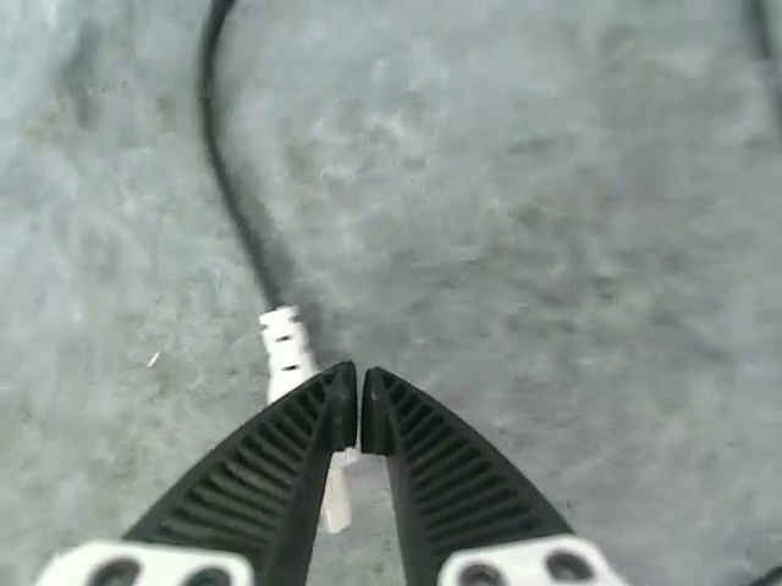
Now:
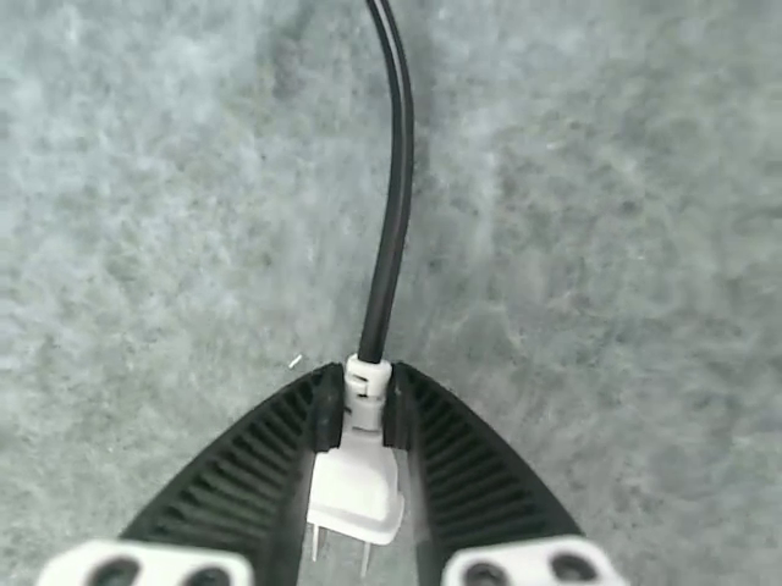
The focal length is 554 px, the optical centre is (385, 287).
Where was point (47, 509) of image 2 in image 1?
out of view
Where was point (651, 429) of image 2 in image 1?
[498, 366]
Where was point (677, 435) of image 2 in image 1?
[524, 368]
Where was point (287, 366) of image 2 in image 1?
[145, 369]
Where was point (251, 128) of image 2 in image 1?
[68, 155]
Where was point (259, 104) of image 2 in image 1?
[71, 132]
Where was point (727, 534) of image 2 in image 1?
[603, 459]
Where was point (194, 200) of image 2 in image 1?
[30, 229]
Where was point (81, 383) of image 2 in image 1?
out of view
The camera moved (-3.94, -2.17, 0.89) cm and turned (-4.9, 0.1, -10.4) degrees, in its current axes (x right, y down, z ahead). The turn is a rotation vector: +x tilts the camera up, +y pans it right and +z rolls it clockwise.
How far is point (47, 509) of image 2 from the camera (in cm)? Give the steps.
Same point in image 1: out of view, so can't triangulate
Depth ≈ 14.5 cm
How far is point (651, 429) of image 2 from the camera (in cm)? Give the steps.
Same point in image 1: (498, 366)
Lens distortion: small
With the camera's turn undone = (498, 366) rotated by (4.9, -0.1, 10.4) degrees = (484, 337)
Parallax in x = 484 − 651 = -167 px
Pixels from centre = 484 − 385 = 99 px
Depth = (focal length × move right − pixels from centre × move ahead) / parallax = (554 × (-3.94) − 99 × 0.89) / (-167) = (-2182.76 − 88.11) / (-167) = -2270.87 / (-167) = 13.6 cm
